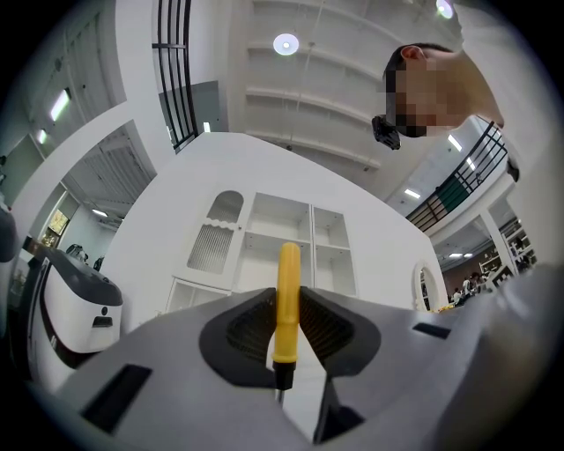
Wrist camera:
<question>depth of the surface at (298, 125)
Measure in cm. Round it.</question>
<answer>397 cm.</answer>
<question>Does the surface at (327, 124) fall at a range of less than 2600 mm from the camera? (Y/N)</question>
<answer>N.</answer>
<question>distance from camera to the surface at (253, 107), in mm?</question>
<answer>3502 mm.</answer>
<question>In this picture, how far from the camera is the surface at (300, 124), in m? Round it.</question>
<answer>3.94 m.</answer>
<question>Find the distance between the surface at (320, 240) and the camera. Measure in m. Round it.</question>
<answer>1.10 m.</answer>
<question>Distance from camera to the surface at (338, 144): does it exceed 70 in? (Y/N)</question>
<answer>Y.</answer>
